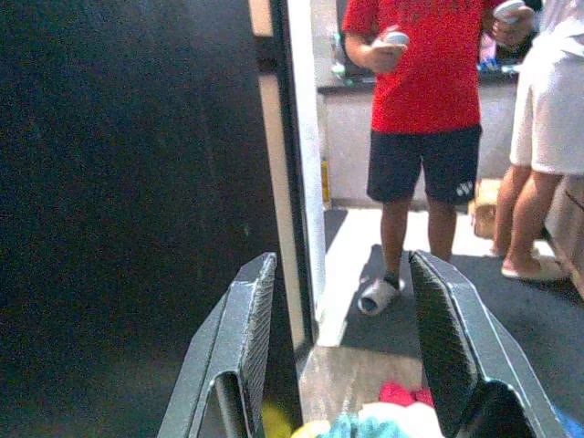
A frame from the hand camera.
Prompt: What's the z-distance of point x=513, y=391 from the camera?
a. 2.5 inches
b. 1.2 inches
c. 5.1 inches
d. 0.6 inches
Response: a

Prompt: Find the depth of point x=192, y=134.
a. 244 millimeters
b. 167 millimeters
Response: a

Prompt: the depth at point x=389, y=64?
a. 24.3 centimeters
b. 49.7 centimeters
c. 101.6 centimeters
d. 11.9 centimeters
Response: c

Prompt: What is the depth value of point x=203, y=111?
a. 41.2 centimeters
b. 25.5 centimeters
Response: b

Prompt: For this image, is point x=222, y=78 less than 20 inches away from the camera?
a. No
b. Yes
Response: b

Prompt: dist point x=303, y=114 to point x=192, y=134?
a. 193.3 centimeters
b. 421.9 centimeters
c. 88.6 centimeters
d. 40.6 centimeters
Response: c

